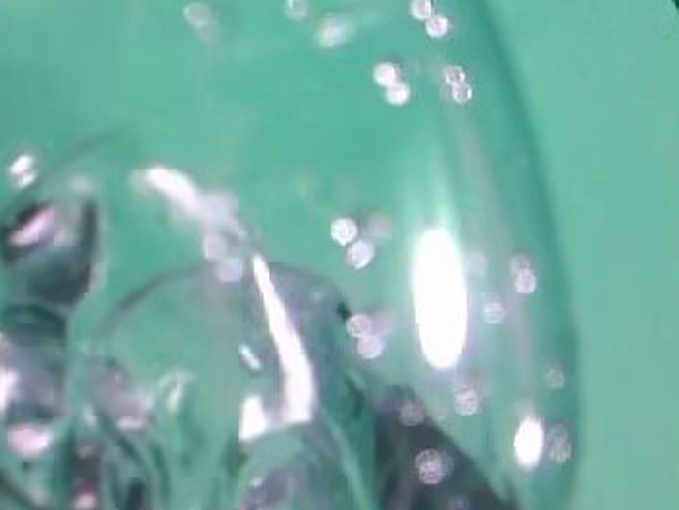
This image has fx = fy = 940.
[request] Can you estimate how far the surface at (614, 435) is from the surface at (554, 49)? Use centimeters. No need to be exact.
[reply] About 15 cm, straight-line.
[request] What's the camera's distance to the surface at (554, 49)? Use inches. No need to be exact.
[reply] Depth: 15 in.
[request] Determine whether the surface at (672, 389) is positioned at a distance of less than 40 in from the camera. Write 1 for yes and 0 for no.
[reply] 1
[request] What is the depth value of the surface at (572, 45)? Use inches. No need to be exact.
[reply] 15 in, roughly.
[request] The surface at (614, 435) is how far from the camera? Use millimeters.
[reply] About 358 mm.
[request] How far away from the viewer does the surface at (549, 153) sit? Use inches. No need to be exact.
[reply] Approximately 14 in.
